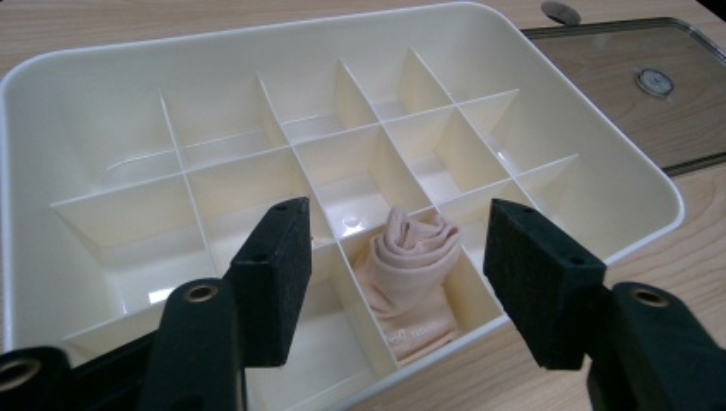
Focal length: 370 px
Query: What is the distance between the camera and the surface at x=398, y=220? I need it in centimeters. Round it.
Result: 17
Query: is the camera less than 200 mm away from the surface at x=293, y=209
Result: Yes
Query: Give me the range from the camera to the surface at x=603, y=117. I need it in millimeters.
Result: 219
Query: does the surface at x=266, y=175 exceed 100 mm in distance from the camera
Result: Yes
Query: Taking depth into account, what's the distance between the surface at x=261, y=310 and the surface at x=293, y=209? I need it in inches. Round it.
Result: 1
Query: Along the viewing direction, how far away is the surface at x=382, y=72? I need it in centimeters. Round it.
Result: 28
